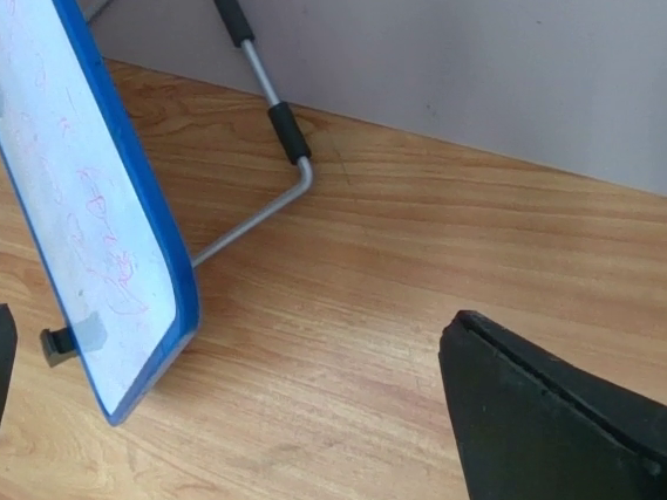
What's the distance from my viewpoint to pixel 661,159? Give it in centimetres. Digits only.
27.3
Give me the range from the camera to pixel 526,203. Give it in centimetres. Digits only.
29.5
Find which of pixel 639,206 and pixel 7,136 lies farther from the camera.
pixel 7,136
Please compute the straight-line distance between pixel 285,363 and pixel 474,125. Give it in centimetres. Digits only.
13.2
